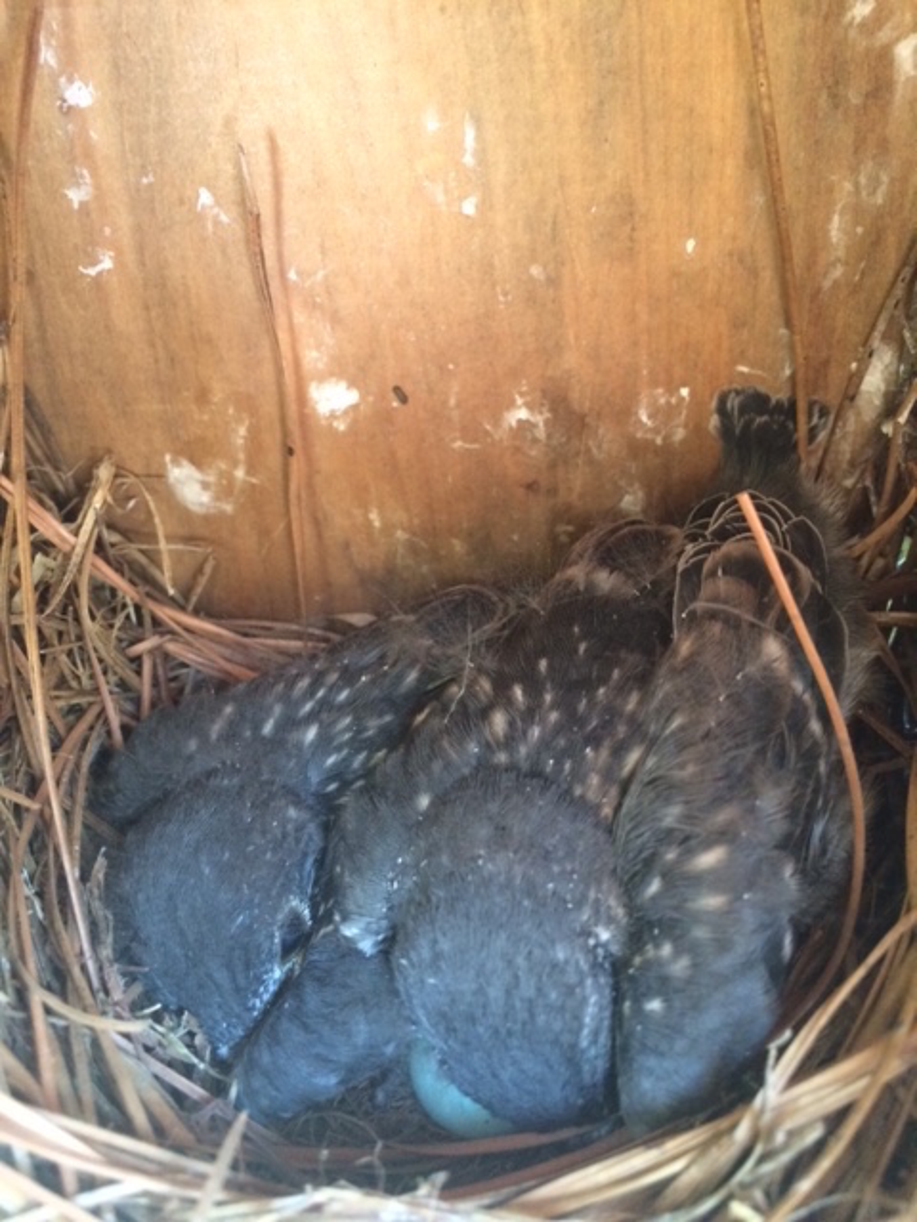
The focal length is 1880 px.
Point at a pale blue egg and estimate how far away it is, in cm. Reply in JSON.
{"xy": [449, 1098], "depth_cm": 22.0}
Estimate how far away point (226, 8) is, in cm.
21.5
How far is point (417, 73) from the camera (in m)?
0.219
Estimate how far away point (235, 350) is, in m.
0.239
